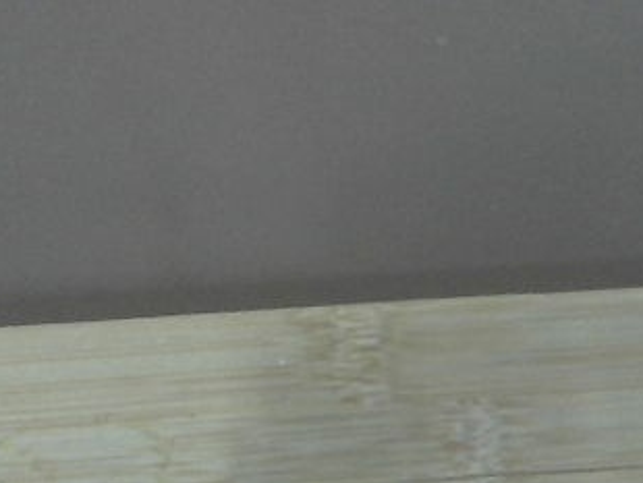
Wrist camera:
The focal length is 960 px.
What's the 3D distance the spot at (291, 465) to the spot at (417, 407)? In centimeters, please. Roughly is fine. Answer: 3 centimeters
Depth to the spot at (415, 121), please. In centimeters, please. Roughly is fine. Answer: 21 centimeters
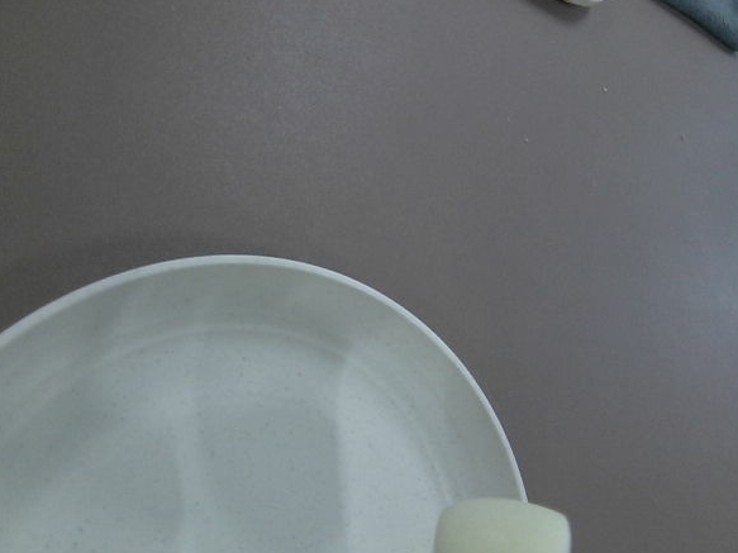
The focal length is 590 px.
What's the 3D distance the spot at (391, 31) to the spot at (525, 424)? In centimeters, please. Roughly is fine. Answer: 19 centimeters
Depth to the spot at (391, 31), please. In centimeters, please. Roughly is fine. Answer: 27 centimeters
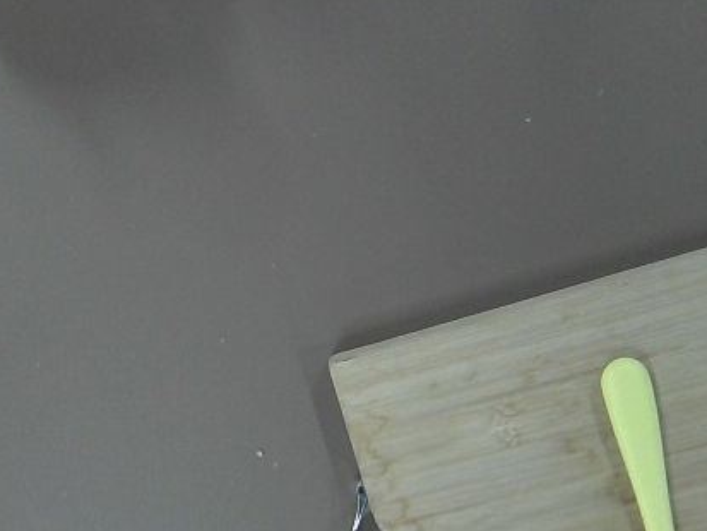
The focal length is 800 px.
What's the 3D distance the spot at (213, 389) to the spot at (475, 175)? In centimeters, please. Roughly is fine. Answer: 16 centimeters
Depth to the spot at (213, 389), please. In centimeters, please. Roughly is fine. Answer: 39 centimeters
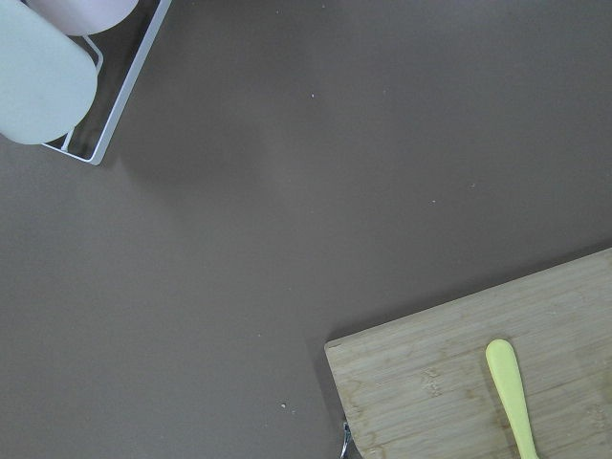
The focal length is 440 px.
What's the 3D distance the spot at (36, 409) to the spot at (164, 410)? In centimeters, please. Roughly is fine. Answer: 11 centimeters
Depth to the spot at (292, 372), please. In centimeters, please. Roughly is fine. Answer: 36 centimeters
